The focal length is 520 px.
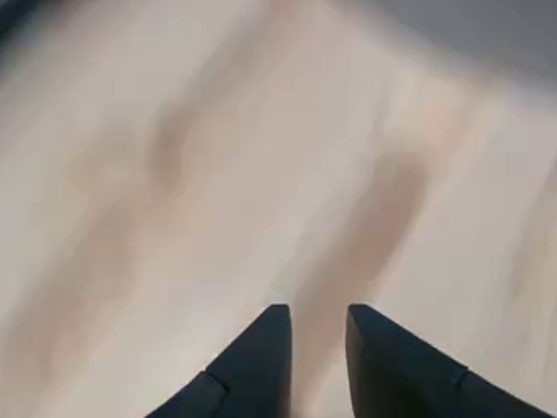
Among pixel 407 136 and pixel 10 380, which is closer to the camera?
pixel 10 380

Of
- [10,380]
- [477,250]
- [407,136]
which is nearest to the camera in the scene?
[10,380]

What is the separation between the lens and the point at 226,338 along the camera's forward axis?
22.3 centimetres

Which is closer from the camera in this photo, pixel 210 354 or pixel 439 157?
pixel 210 354

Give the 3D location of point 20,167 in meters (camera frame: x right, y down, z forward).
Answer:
(-0.126, -0.020, 0.254)

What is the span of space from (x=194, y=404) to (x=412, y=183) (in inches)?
8.06

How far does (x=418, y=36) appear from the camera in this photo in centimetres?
28.2

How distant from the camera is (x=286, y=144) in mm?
259

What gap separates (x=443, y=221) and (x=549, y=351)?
0.234 feet

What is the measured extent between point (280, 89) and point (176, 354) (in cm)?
14.0

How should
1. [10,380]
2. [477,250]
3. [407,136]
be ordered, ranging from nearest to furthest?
[10,380]
[477,250]
[407,136]

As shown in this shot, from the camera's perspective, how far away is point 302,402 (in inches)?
8.35

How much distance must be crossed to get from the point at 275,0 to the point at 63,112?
5.02 inches

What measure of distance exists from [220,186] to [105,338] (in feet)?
0.282

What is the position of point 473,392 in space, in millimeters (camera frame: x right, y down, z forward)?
(25, 24, 67)

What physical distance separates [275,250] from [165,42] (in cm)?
12.9

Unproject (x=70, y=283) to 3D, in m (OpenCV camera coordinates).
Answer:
(-0.094, 0.033, 0.232)

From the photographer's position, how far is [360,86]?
271 millimetres

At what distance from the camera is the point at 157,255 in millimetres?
237

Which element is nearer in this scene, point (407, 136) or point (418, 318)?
point (418, 318)

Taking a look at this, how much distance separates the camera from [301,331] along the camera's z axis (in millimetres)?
224

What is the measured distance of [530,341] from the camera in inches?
8.74

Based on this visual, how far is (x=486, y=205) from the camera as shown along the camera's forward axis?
0.246m
